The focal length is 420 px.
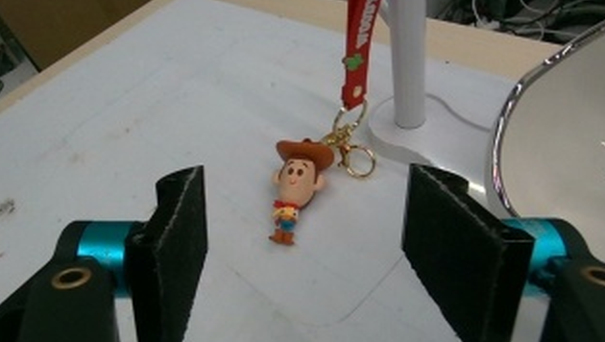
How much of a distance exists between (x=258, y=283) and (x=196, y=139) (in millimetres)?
155

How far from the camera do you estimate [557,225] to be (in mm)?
82

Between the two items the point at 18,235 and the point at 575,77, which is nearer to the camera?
the point at 575,77

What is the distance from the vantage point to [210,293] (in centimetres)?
25.0

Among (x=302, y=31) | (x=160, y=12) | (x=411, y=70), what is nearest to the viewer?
(x=411, y=70)

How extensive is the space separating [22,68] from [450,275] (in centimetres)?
216.3

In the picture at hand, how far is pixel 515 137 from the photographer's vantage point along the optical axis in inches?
7.72

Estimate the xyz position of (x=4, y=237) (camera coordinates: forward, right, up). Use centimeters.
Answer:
(32.0, -24.6, -5.5)

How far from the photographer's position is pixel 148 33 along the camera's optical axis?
513mm

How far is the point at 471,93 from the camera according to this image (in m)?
0.321

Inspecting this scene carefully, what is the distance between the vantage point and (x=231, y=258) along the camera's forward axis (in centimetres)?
26.4

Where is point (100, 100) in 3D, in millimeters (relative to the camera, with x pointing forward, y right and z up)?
(430, -216, 75)

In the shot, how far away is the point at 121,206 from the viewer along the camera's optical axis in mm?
317

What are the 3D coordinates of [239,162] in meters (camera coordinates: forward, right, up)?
(0.324, -0.050, 0.007)

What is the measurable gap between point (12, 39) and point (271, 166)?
7.130ft

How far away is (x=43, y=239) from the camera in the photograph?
31.0 centimetres

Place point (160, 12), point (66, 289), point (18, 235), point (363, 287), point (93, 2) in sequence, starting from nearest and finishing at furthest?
point (66, 289) < point (363, 287) < point (18, 235) < point (160, 12) < point (93, 2)

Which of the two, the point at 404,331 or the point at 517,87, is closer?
the point at 517,87

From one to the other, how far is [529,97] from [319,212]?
0.135 m

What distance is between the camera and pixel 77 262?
0.065 m

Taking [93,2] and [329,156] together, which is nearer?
[329,156]

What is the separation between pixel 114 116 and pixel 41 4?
4.888 ft
